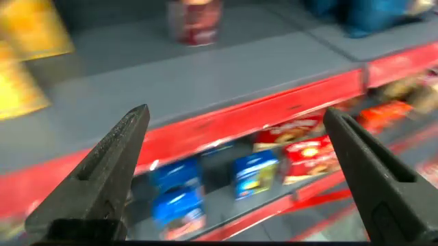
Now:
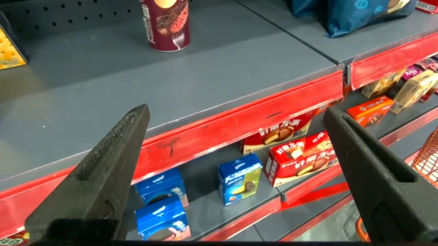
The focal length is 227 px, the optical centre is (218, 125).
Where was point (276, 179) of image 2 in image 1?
[289, 177]
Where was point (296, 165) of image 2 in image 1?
[308, 164]
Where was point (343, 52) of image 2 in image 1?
[362, 51]
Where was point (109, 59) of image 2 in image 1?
[140, 51]
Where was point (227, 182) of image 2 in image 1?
[240, 176]
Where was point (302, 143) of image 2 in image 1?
[314, 143]
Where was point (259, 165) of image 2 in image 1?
[273, 161]
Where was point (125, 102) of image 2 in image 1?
[157, 90]
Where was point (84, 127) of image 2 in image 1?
[121, 110]
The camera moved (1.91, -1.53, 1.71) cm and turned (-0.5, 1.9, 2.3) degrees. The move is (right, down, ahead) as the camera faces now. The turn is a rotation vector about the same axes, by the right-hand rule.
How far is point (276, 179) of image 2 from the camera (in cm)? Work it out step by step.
In image 1: (289, 177)
Lens distortion: small
Corrected for the turn = (289, 177) rotated by (0.5, -1.9, -2.3) degrees = (283, 172)
Parallax in x = 283 − 276 = 7 px, too small to triangulate
Depth by eye ≈ 58.0 cm
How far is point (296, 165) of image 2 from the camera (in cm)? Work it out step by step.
In image 1: (308, 164)
Lens distortion: small
Corrected for the turn = (308, 164) rotated by (0.5, -1.9, -2.3) degrees = (301, 158)
Parallax in y = 158 − 165 = -7 px, too small to triangulate
Depth by eye ≈ 56.3 cm
